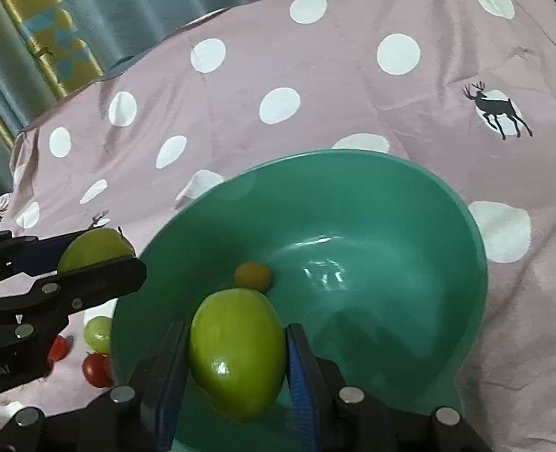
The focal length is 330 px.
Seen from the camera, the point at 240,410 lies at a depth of 9 centimetres.
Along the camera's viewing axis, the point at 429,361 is 16 centimetres out.
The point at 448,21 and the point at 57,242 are 50 centimetres apart.
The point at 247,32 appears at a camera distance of 51 centimetres.
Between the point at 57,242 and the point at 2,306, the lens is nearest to the point at 2,306.
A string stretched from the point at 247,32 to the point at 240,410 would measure 58 centimetres.
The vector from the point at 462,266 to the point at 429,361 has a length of 6 centimetres.
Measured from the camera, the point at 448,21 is 34 centimetres away.
